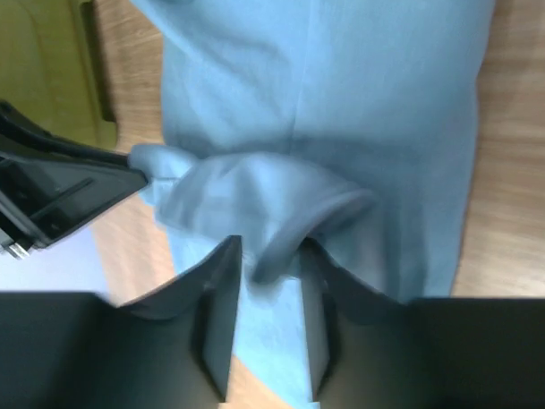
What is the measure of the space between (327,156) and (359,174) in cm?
2.2

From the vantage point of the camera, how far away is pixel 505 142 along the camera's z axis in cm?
13.2

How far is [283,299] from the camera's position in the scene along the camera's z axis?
202 mm

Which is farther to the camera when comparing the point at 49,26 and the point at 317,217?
the point at 49,26

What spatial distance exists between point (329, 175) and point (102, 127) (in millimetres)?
349

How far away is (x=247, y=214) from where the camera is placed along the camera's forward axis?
0.599ft

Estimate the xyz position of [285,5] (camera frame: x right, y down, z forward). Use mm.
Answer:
(7, -102, 177)

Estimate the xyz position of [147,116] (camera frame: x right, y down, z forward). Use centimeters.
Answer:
(-12.9, -9.0, 35.9)

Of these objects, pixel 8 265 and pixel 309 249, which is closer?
pixel 309 249

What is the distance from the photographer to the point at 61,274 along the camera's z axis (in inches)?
29.88

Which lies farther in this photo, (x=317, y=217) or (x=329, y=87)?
(x=329, y=87)

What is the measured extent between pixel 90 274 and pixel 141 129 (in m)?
0.556

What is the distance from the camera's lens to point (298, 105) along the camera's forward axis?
18.8 centimetres

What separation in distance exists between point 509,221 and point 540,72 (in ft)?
0.184

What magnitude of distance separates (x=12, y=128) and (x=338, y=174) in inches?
9.23

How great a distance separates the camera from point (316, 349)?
0.266ft

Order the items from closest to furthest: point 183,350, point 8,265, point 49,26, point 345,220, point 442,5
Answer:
point 183,350 < point 442,5 < point 345,220 < point 49,26 < point 8,265

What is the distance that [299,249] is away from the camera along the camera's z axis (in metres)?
0.141

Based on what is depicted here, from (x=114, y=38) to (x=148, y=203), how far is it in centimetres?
20.3

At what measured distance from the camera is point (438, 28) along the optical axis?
12.6cm

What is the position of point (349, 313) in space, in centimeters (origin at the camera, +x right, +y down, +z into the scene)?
(1.5, 2.1, 6.9)

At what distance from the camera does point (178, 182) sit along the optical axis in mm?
241

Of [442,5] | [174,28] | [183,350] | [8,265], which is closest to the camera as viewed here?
[183,350]
